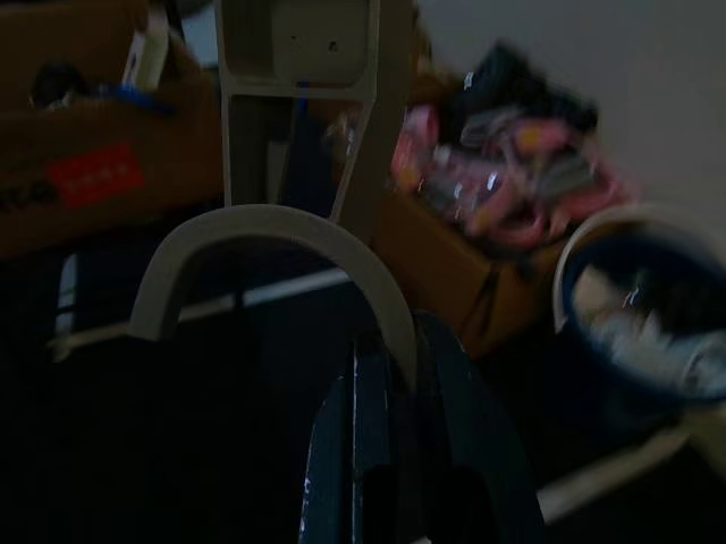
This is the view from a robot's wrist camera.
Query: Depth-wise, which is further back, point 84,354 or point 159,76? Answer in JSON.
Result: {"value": "point 84,354"}
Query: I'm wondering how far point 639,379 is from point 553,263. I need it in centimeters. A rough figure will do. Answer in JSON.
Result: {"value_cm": 21}
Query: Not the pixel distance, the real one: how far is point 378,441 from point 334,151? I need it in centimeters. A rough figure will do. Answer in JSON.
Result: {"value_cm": 89}
